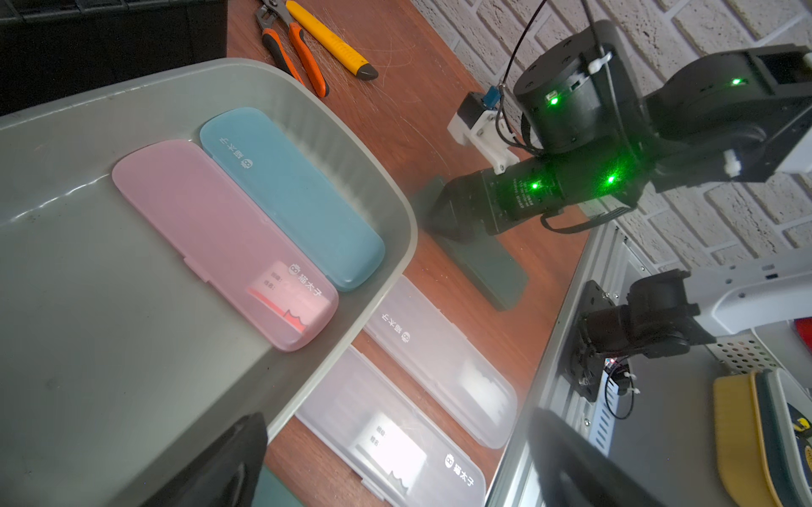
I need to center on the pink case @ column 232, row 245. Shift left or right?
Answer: left
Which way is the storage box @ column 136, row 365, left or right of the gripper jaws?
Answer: left
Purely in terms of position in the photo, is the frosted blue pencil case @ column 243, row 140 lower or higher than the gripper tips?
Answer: higher
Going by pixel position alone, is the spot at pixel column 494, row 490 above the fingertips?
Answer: no
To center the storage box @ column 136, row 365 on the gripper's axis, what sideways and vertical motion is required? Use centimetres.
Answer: left: 19.7 cm, then down: 7.3 cm
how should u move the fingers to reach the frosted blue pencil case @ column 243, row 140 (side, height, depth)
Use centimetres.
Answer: left: 16.4 cm, then up: 6.0 cm, then forward: 25.7 cm
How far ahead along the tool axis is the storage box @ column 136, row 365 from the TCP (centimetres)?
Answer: 9.5 cm
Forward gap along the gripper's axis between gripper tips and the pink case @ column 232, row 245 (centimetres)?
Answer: 17.5 cm
